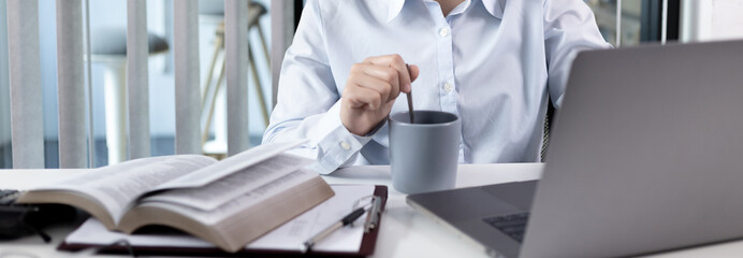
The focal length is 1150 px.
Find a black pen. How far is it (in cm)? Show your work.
Position in the image: (334, 228)
Endpoints: (304, 246), (364, 210)
Span in pixels = √((364 - 304)² + (246 - 210)²) = 70 px
True span ≈ 7.4 cm
Depth = focal length · true span / span in pixels = 1150 · 7.4 / 70 = 121.6 cm
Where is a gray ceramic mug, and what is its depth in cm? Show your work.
Position in the image: (424, 151)
Endpoints: (418, 192), (430, 111)
Span in pixels = √((430 - 418)² + (192 - 111)²) = 82 px
True span ≈ 9.8 cm
Depth = focal length · true span / span in pixels = 1150 · 9.8 / 82 = 137.4 cm
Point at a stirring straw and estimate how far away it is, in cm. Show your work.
Position in the image: (410, 97)
Endpoints: (408, 65), (411, 123)
Span in pixels = √((411 - 408)² + (123 - 65)²) = 58 px
True span ≈ 7.1 cm
Depth = focal length · true span / span in pixels = 1150 · 7.1 / 58 = 140.8 cm
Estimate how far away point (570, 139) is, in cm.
102.9
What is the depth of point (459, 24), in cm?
178.4
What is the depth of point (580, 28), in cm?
181.7
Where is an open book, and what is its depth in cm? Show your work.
Position in the image: (195, 194)
Endpoints: (19, 198), (331, 189)
Span in pixels = √((331 - 19)² + (198 - 189)²) = 312 px
True span ≈ 32.7 cm
Depth = focal length · true span / span in pixels = 1150 · 32.7 / 312 = 120.5 cm
